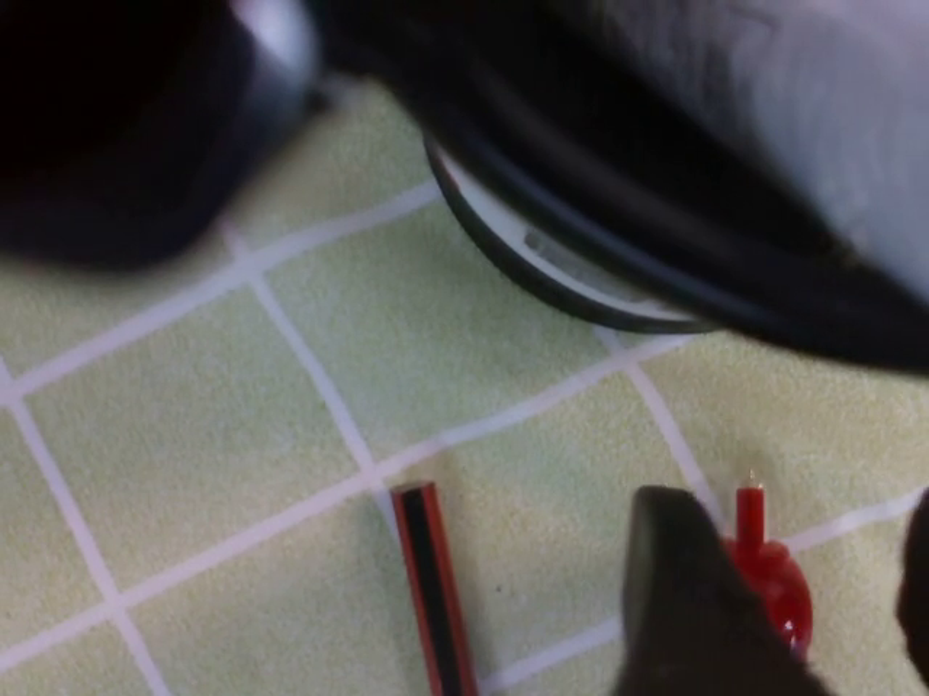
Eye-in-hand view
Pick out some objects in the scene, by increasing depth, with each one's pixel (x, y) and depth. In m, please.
1. shiny red object: [768, 567], 0.136 m
2. red and black pencil: [442, 628], 0.139 m

